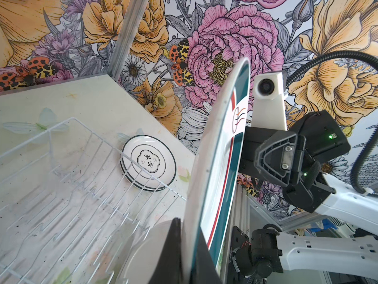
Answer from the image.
Estimate the camera's range to the point at 52,154.
a) 18 cm b) 37 cm

b

farther from camera: the point at 278,250 or the point at 202,168?
a) the point at 202,168 b) the point at 278,250

b

I'm trying to tell which is farther from the camera, the point at 172,58 or the point at 118,81.
a) the point at 172,58 b) the point at 118,81

b

Need depth of the point at 340,37 from the camera.
a) 27 cm b) 44 cm

b

what is distance of the point at 201,62 to the camera
a) 104 cm b) 58 cm

b

what is distance between the point at 201,62 and the point at 202,168
a) 90 cm b) 139 cm c) 58 cm d) 216 cm

c

Find the distance between the point at 118,81 and the point at 340,37.
a) 80 cm b) 174 cm c) 377 cm d) 37 cm

a

